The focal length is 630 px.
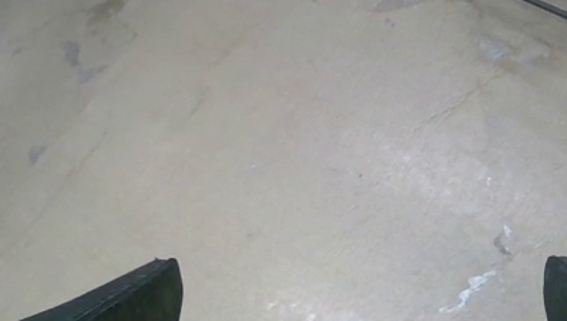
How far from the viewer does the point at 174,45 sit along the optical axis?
46.5cm

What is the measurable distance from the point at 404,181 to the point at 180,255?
0.134 meters

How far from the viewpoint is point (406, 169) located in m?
0.318

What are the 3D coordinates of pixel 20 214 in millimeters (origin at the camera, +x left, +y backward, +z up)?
(174, -448, -35)

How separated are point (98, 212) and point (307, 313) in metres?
0.170

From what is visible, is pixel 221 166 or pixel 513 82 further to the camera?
pixel 221 166

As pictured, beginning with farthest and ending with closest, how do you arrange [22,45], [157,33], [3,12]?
[3,12] → [22,45] → [157,33]

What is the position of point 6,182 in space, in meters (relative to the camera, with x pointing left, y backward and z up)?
(0.195, -0.474, -0.015)

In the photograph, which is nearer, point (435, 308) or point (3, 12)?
point (435, 308)

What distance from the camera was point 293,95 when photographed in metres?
0.382

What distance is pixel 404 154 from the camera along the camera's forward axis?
1.061 ft

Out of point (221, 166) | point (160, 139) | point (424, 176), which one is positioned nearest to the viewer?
point (424, 176)

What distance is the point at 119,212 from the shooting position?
1.321 feet

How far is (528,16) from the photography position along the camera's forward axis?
1.069 feet

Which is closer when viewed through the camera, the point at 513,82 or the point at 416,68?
the point at 513,82

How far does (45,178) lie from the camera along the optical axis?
1.494ft

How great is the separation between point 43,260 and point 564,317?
0.356 meters

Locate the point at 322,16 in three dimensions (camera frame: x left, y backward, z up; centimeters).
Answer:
(-2.6, -40.5, 9.5)

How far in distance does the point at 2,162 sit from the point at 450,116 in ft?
1.111

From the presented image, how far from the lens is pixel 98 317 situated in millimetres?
106

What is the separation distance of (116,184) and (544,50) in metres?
0.274

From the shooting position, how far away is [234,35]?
0.438 metres

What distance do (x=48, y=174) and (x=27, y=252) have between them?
0.059 meters
